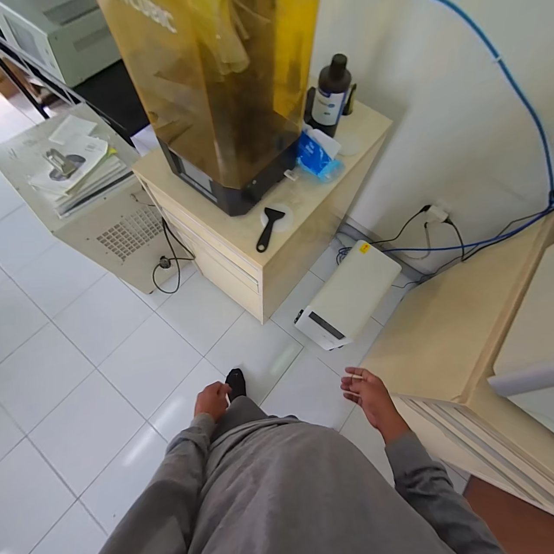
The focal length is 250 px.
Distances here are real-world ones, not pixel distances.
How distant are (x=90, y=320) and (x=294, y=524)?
162.8 cm

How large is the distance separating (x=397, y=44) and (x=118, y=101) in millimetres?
1139

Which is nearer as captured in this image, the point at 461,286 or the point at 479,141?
the point at 479,141

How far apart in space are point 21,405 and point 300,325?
1.573 metres

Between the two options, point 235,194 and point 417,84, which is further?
point 417,84

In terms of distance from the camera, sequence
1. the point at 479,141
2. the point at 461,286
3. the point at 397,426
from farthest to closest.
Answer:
the point at 461,286 > the point at 479,141 > the point at 397,426

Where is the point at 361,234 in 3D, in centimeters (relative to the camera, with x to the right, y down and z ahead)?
(53.8, -26.8, 159.1)

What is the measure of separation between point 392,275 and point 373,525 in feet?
2.947

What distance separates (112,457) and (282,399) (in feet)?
2.819

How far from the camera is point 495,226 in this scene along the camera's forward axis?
37.70 inches

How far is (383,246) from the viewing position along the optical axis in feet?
5.016

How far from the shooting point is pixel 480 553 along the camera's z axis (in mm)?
331

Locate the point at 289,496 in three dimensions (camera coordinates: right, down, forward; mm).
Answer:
(13, 229, 261)

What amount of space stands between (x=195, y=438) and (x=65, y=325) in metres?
1.389

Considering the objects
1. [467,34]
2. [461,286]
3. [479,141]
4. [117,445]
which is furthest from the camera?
[117,445]

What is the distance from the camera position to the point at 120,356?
1.364 metres

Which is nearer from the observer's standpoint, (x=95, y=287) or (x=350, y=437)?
(x=350, y=437)

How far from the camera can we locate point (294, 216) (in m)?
0.699

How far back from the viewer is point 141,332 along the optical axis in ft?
4.642

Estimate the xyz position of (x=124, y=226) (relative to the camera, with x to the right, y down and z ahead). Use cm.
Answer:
(-59.8, -19.8, 98.0)

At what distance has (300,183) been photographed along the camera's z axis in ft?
2.440

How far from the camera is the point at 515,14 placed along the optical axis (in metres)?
0.742

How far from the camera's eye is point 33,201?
805mm
